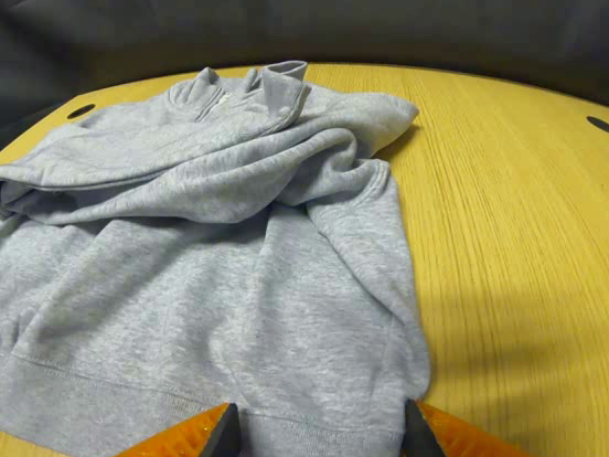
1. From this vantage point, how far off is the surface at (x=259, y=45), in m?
0.540 m
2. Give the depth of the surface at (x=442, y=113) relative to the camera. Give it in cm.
37.6 cm
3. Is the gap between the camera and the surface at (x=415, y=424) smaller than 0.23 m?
yes
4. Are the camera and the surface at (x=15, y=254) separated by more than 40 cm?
no
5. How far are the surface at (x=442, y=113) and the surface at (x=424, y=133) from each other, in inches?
2.9 in
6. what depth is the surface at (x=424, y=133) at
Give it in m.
0.335 m
